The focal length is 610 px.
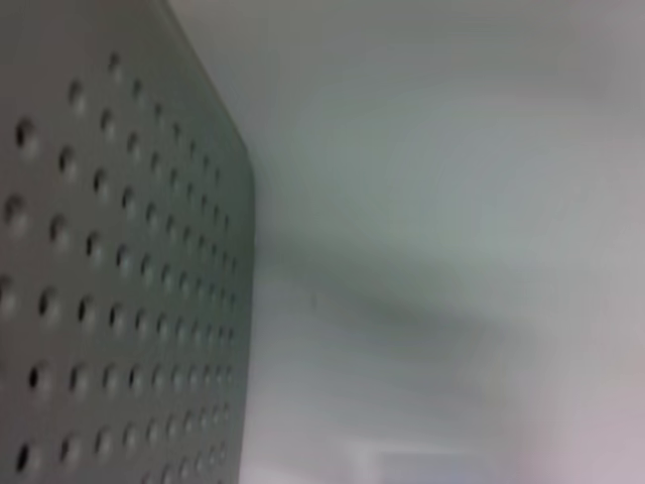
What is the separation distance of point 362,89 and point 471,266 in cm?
7.5

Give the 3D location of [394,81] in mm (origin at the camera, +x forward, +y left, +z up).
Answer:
(224, -29, 60)

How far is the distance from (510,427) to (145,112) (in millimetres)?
149

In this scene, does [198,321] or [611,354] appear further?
[611,354]

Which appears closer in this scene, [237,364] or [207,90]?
[207,90]

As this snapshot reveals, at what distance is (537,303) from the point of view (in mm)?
203

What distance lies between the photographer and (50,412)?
86mm

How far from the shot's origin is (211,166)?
0.156 meters

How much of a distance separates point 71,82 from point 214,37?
0.523 feet

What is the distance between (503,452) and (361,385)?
0.049 metres

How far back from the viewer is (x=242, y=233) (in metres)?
0.189

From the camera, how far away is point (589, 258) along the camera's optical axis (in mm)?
203

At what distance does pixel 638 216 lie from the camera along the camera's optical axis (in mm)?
204

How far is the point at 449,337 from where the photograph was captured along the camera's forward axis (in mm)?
204

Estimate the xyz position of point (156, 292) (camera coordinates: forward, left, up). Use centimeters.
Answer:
(12.2, 3.1, -0.9)

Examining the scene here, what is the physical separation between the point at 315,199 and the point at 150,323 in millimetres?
110

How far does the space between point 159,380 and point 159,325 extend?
1.1 centimetres

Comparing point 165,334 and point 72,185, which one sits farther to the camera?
point 165,334

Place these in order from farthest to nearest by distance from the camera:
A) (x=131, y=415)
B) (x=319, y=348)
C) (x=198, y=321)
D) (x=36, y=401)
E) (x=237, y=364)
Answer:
(x=319, y=348) > (x=237, y=364) > (x=198, y=321) > (x=131, y=415) > (x=36, y=401)

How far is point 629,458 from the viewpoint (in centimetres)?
19.1

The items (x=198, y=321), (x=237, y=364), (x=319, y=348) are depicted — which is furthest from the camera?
(x=319, y=348)

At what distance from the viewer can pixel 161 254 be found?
0.124 meters

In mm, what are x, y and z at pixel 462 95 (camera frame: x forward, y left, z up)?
(219, -52, 54)
